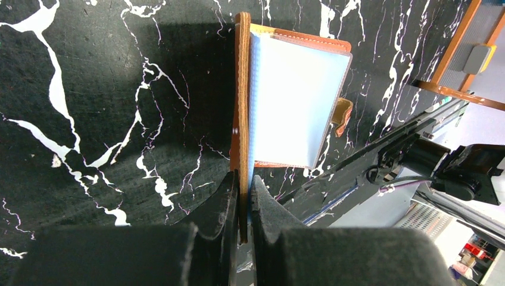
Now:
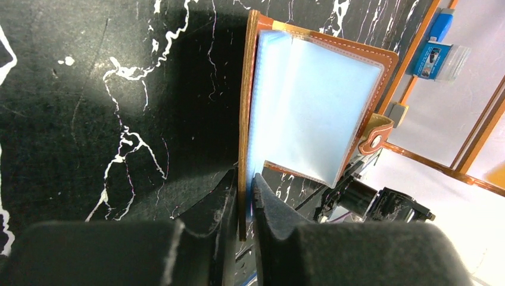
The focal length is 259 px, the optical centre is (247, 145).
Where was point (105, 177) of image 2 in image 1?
[136, 100]
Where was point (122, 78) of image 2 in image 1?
[136, 16]
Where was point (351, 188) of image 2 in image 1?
[416, 148]
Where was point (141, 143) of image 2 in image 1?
[161, 73]
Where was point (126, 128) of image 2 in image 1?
[146, 59]
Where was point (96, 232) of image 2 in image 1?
on the gripper
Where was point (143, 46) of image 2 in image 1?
out of view
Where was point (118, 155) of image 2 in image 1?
[143, 82]
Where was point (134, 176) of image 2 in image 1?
[160, 102]
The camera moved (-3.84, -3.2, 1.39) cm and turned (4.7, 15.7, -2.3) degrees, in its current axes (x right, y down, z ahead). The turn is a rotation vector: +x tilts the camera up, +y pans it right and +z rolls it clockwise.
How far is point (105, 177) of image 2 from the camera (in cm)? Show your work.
Match in image 1: (136, 100)
Lens distortion: small
Without the rotation = (136, 100) rotated by (-4.7, -15.7, 2.3) degrees = (42, 109)
Disparity in y = 109 - 177 = -68 px
Pixels from centre = 109 - 145 = -36 px
Depth = (focal length * move down - pixels from centre * move ahead) / disparity = (259 * (-3.2) - (-36) * 1.39) / (-68) = (-828.8 - (-50.04)) / (-68) = -778.76 / (-68) = 11.5 cm
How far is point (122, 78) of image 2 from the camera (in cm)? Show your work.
Match in image 1: (136, 16)
Lens distortion: small
Without the rotation = (136, 16) rotated by (-4.7, -15.7, 2.3) degrees = (51, 16)
Disparity in x = 51 - 122 = -71 px
Pixels from centre = 51 - 247 = -196 px
Depth = (focal length * move right - pixels from centre * move ahead) / disparity = (259 * (-3.84) - (-196) * 1.39) / (-71) = (-994.56 - (-272.44)) / (-71) = -722.12 / (-71) = 10.2 cm
